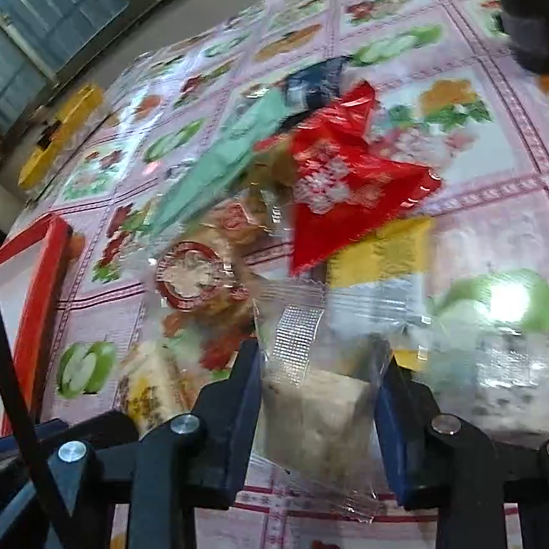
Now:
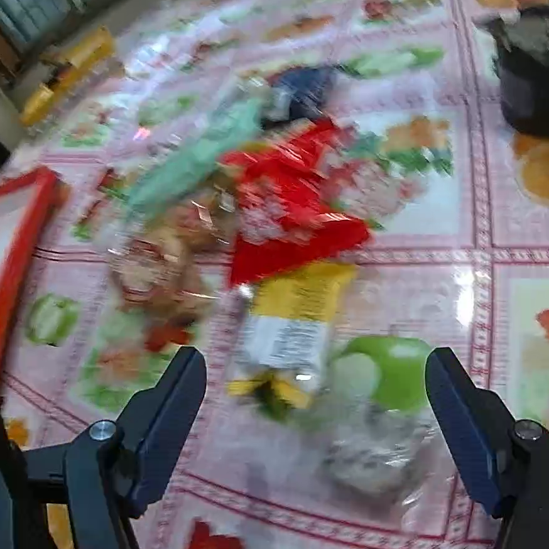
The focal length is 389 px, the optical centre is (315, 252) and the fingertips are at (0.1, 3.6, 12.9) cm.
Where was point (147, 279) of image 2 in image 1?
[200, 281]
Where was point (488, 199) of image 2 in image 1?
[534, 132]
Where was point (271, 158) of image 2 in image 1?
[321, 123]
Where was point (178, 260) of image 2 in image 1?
[229, 259]
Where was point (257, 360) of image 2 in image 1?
[354, 332]
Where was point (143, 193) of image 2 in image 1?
[171, 209]
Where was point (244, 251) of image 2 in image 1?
[307, 227]
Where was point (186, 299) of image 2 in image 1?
[247, 296]
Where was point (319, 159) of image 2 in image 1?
[367, 122]
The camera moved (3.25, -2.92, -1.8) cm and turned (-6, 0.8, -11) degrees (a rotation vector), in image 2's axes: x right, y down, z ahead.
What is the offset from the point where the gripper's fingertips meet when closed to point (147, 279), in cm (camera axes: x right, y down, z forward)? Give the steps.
Match in image 1: (200, 281)
Lens distortion: noticeable, but triangulation still works here
Without the rotation = (200, 281) rotated by (6, -0.8, 11) degrees = (194, 217)
Parallax in y = 217 − 279 = -62 px
Pixels from centre = 217 − 252 = -35 px
Depth = (focal length × move down − pixels from centre × move ahead) ÷ parallax = (389 × (-2.92) − (-35) × (-1.8)) ÷ (-62) = (-1135.88 − 63) ÷ (-62) = -1198.88 ÷ (-62) = 19.3 cm
Right of the camera ≈ -9.0 cm
Down from the camera ≈ 1.4 cm
From the fingertips = (right, down, depth) − fingertips = (-9.0, 1.4, 19.3) − (0.1, 3.6, 12.9) = (-9.1, -2.2, 6.4) cm
Between the fingers? no
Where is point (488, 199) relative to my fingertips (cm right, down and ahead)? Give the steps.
Match in image 1: (534, 132)
Lens distortion: too large to triangulate
Estimated depth ≈ 17.9 cm
Right of the camera ≈ 8.6 cm
Down from the camera ≈ -2.6 cm
From the fingertips = (right, down, depth) − fingertips = (8.6, -2.6, 17.9) − (0.1, 3.6, 12.9) = (8.5, -6.2, 5.0) cm
Between the fingers? no
